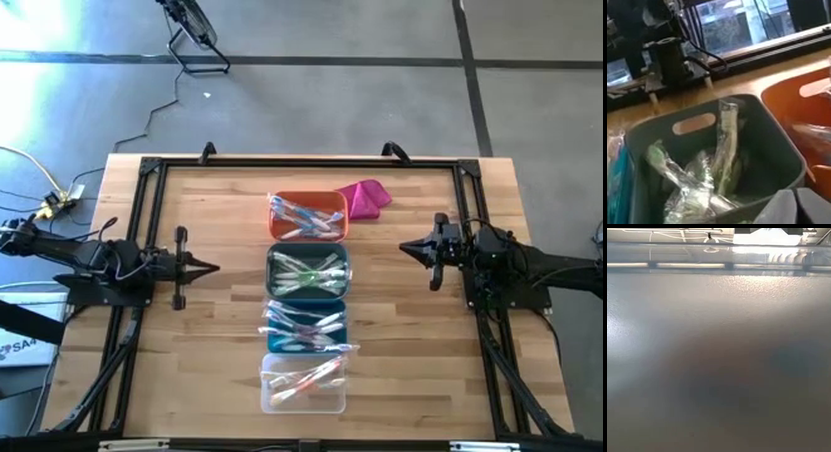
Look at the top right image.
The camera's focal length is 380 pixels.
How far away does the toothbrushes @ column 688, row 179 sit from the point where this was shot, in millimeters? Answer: I'd estimate 303 mm.
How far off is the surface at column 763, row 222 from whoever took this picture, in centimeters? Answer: That's 7.8 cm.
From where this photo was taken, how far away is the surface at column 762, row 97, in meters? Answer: About 0.400 m.
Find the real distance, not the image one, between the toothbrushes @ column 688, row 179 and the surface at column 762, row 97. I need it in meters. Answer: They're about 0.138 m apart.
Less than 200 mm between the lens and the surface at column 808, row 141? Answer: no
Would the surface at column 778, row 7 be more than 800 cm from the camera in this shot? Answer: no
